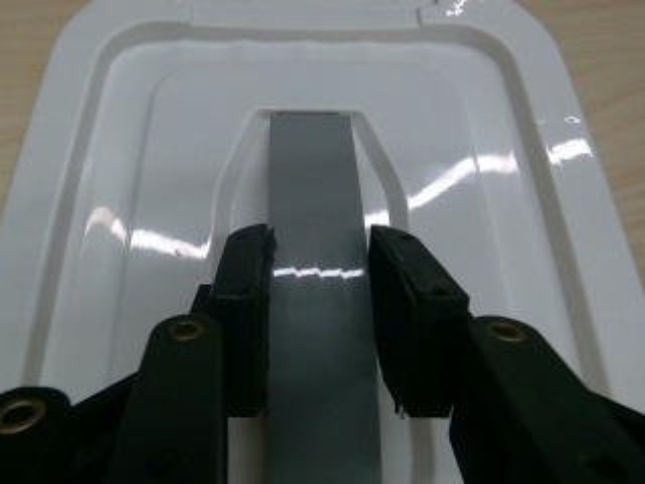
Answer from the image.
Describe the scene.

Two black gripper fingers sit on either side of a flat grey strip on a glossy white lid-like object with rounded corners. The white object rests on a light wood-grain surface, and bright reflections show on it.

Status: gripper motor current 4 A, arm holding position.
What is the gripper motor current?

The gripper motor current is 4 A.

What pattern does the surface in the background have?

It has a light wood grain pattern.

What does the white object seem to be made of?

Glossy plastic.

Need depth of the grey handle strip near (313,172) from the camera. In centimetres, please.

I'd estimate 13.9 cm.

